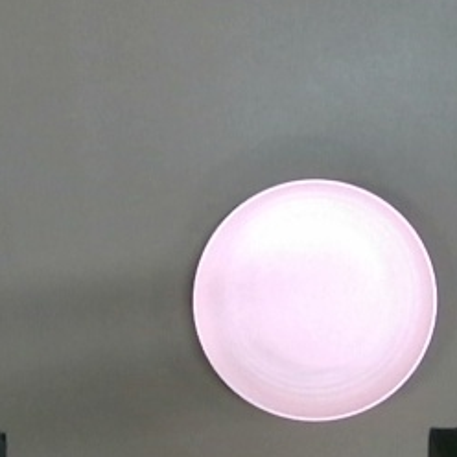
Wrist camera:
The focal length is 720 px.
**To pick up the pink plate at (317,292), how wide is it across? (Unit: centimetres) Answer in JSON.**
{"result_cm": 19.5}

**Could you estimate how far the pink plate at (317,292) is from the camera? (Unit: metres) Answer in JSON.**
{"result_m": 0.594}

